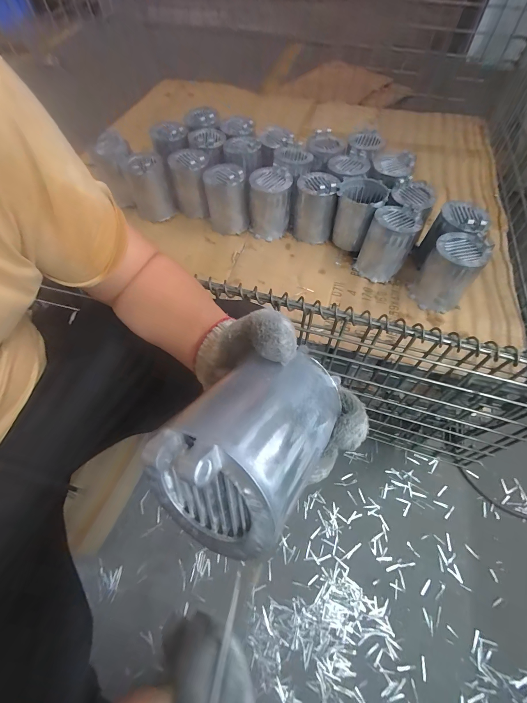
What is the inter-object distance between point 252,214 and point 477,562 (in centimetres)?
92.3

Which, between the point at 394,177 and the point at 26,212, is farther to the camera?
the point at 394,177

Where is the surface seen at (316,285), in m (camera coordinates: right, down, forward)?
(0.111, -0.135, 0.615)

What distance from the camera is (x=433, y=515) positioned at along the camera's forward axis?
727mm

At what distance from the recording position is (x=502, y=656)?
0.591 metres

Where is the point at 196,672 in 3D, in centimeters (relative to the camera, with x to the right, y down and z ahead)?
(-2.5, 12.4, 11.8)

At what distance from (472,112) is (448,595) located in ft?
4.407

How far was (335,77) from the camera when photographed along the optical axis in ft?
3.513

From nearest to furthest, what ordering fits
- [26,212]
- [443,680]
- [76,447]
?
[26,212]
[76,447]
[443,680]

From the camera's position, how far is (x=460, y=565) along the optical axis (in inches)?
26.42

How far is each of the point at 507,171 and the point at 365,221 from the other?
476 mm

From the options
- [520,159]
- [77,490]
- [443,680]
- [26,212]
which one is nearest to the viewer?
[26,212]

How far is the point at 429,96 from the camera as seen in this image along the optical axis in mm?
1018

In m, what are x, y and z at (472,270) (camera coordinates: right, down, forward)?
(0.336, -0.129, 0.477)

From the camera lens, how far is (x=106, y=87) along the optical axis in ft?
3.371

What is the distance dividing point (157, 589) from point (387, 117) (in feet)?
4.978

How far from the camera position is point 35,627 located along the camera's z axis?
314mm

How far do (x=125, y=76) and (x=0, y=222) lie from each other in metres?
1.198

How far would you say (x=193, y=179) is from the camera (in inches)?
24.96

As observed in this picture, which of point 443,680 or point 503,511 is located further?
point 503,511

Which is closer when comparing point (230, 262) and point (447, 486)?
point (230, 262)

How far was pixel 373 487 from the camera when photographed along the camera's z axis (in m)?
0.772

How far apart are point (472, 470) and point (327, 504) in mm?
385
